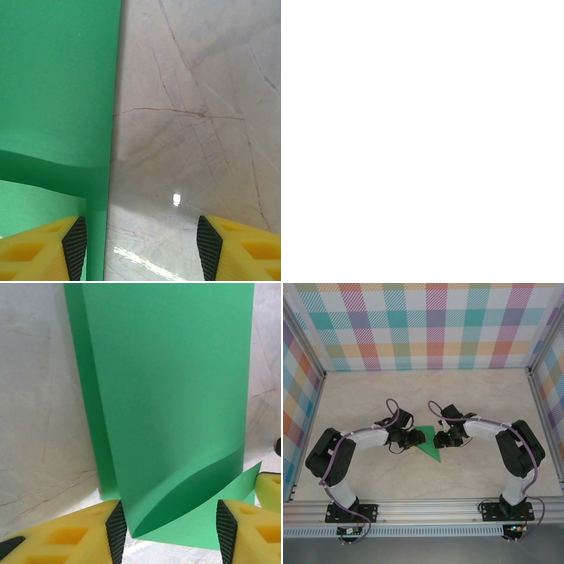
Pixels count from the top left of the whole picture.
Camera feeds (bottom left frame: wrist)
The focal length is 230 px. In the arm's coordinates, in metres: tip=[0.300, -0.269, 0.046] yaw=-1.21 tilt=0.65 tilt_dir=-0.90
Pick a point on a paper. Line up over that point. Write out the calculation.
Paper: at (166, 388)
Spot straight below the gripper: (142, 487)
Error right in the image ≈ 0.014 m
Error up in the image ≈ 0.046 m
Image right, in the arm's axes = (cos(yaw), sin(yaw)) = (cos(-1.21), sin(-1.21)) = (0.353, -0.936)
Image up, in the arm's axes = (-sin(yaw), cos(yaw)) = (0.936, 0.353)
Move = error right * image right + error up * image up = 0.014 * (0.353, -0.936) + 0.046 * (0.936, 0.353) = (0.048, 0.003) m
Target = tip + move = (0.300, -0.269) + (0.048, 0.003) = (0.348, -0.266) m
Distance to move = sqrt(0.048^2 + 0.003^2) = 0.048 m
Lined up to begin with (within 0.02 m)? 0.048 >= 0.02, so no
